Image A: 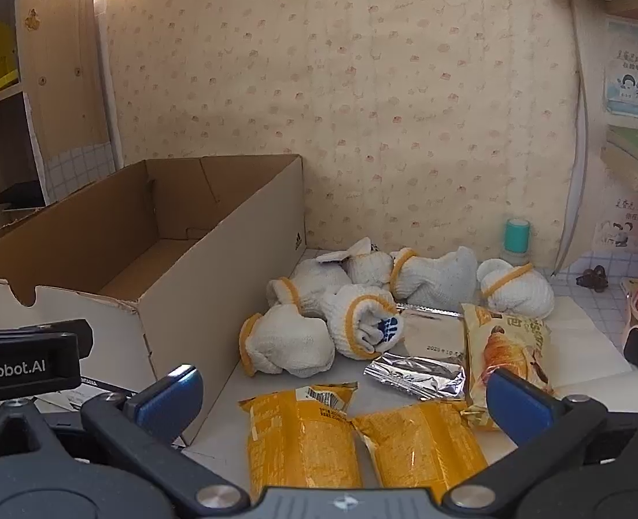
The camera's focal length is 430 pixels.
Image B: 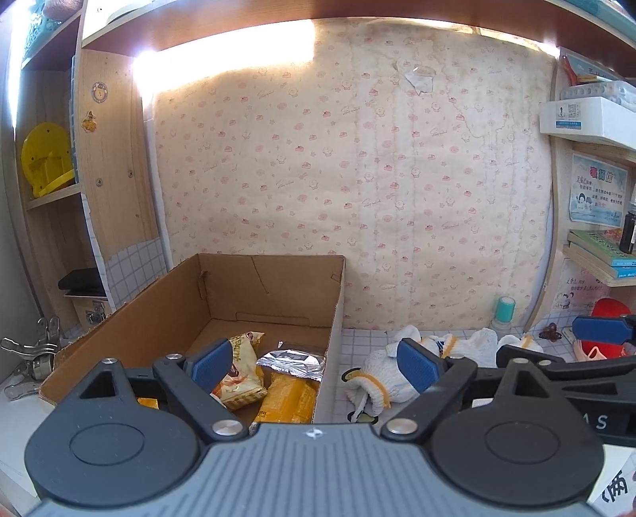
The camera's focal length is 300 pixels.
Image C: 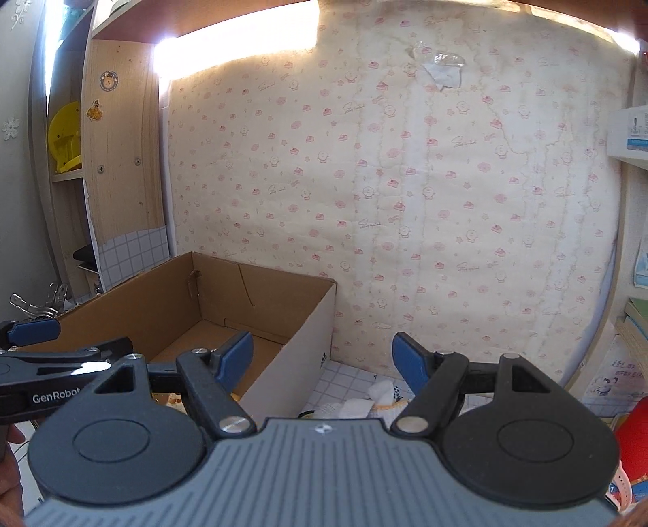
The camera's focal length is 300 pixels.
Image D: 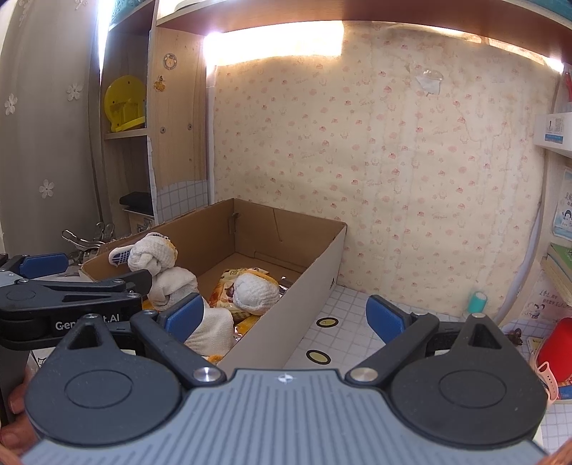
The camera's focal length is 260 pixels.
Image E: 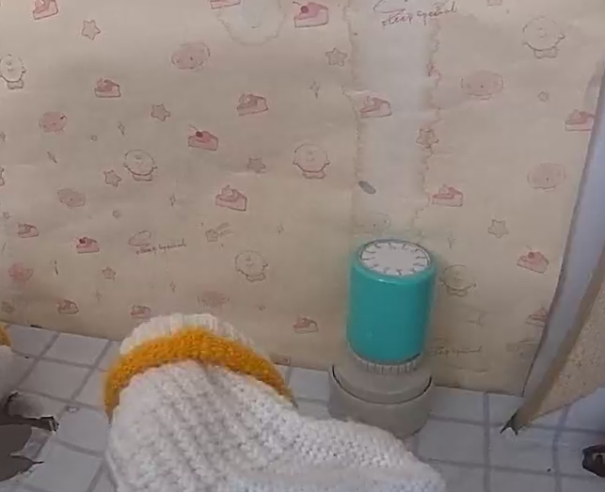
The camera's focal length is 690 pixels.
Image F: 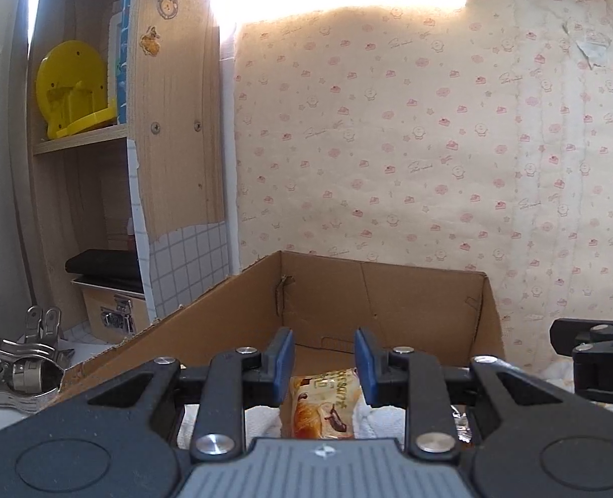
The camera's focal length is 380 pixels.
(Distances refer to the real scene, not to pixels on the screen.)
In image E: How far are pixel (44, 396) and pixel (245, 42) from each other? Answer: approx. 14.5 centimeters
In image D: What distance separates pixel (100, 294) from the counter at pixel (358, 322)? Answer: approx. 35.2 centimeters
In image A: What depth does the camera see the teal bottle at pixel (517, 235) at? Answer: approx. 42.3 centimeters
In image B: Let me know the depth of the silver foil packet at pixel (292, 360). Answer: approx. 30.4 centimeters
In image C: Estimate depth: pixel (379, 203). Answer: approx. 29.1 centimeters
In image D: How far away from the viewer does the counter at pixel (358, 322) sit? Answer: approx. 38.0 centimeters
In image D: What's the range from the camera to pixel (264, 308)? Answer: approx. 30.8 centimeters
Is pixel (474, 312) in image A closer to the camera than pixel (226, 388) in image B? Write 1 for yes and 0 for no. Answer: 0
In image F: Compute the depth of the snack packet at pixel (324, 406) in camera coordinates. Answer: approx. 26.7 centimeters
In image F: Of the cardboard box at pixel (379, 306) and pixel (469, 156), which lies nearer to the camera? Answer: pixel (469, 156)
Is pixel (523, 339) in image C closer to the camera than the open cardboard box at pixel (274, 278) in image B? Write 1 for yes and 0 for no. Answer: 1
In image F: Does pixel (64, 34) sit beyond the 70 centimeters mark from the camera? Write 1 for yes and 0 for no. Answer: 0
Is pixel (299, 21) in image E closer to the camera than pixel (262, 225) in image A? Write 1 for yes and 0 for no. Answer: 1
